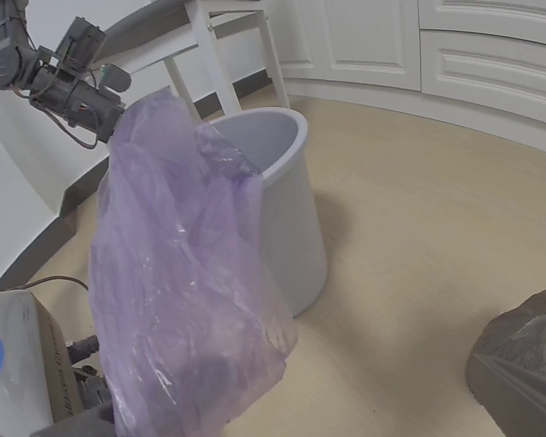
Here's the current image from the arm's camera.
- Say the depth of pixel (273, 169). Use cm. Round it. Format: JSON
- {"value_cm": 21}
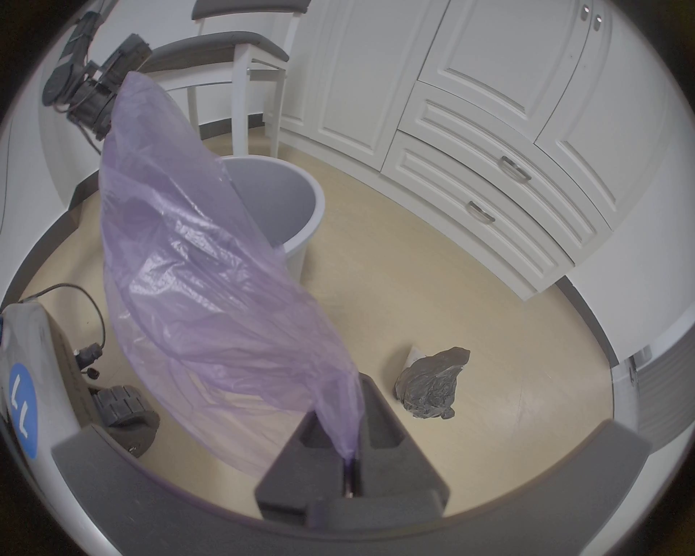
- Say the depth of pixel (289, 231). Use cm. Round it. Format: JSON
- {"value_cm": 29}
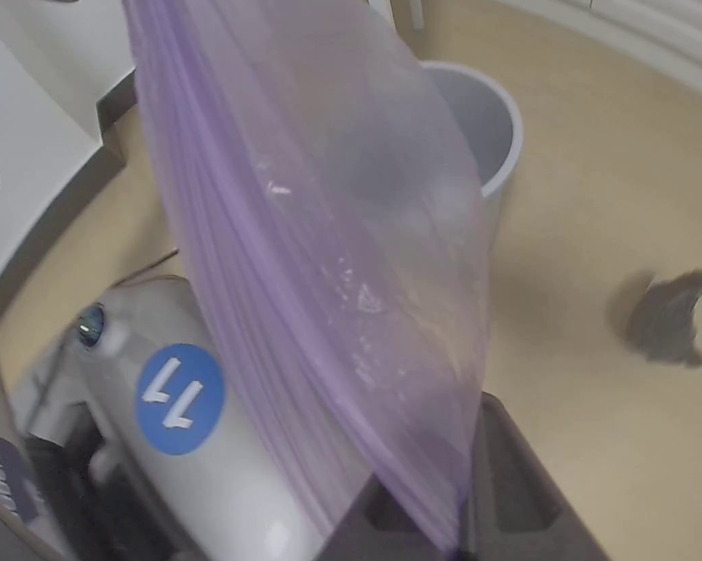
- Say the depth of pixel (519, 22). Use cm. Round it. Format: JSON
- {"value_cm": 67}
